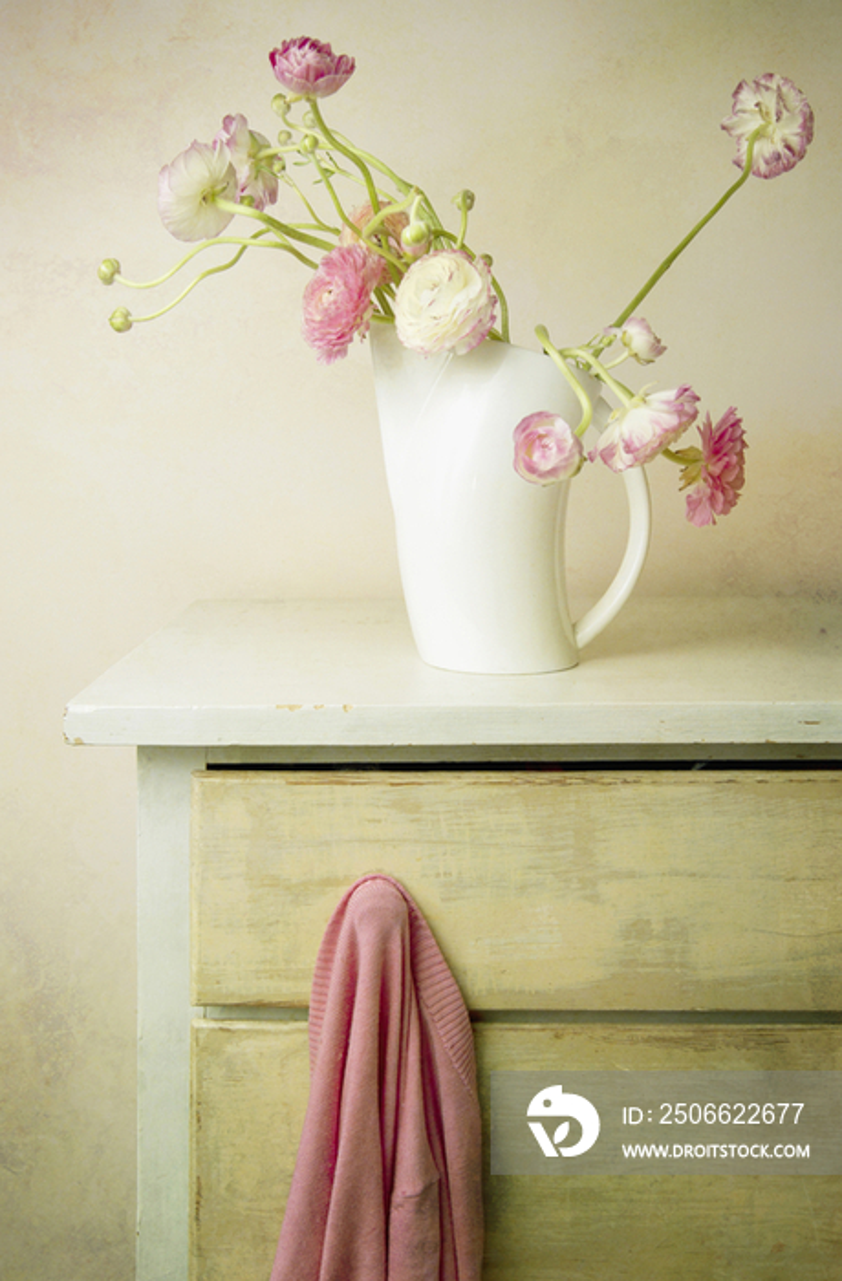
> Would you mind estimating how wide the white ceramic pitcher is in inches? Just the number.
6.2
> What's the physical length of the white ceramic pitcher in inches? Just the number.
9.2
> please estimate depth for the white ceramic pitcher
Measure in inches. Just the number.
35.1
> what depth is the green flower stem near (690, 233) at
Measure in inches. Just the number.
36.2
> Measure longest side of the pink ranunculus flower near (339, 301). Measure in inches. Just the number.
2.9
